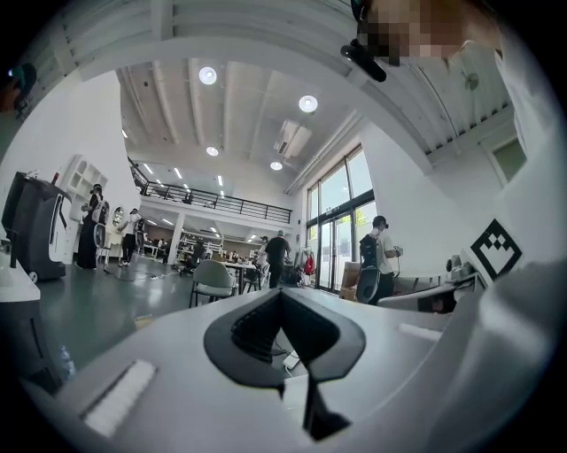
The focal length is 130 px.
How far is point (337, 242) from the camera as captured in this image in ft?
13.189

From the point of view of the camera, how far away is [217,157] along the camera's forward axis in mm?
6406

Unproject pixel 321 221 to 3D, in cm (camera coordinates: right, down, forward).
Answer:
(158.9, -11.4, 504.0)

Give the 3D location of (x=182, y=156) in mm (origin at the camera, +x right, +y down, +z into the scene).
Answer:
(-5155, -3649, 5740)

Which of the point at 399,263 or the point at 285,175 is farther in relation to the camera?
the point at 285,175

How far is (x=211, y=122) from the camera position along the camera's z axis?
4.889 m

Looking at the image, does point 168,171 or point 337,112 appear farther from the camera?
point 168,171

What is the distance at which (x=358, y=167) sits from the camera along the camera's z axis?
12.095 ft

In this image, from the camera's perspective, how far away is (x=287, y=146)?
4.909m

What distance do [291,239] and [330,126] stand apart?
17.668ft

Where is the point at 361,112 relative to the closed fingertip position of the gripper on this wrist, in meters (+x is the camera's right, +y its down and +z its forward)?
(0.852, -1.245, 0.933)

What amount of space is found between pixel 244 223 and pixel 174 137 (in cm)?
581.8

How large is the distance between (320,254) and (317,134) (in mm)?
4871

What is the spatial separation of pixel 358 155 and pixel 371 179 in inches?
60.83

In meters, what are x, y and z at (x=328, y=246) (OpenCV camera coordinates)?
(1.666, 0.759, 4.442)

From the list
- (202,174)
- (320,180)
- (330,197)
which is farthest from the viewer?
(202,174)

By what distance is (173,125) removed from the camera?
14.524 feet

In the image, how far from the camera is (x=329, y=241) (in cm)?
446.8

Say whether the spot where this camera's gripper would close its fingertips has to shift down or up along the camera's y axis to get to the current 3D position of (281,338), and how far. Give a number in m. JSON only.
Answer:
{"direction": "down", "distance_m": 1.233}

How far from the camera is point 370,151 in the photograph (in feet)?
9.364

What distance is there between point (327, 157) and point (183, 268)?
22.164ft

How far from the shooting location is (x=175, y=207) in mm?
5172

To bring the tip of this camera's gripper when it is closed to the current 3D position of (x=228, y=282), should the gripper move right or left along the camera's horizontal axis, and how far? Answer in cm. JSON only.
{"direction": "left", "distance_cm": 56.1}

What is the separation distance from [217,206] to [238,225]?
1.476 meters

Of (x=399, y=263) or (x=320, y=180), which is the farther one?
(x=320, y=180)

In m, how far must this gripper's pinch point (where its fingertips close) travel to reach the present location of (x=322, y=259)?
4.874

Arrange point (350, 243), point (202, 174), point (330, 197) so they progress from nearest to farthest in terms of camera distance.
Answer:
point (350, 243) → point (330, 197) → point (202, 174)
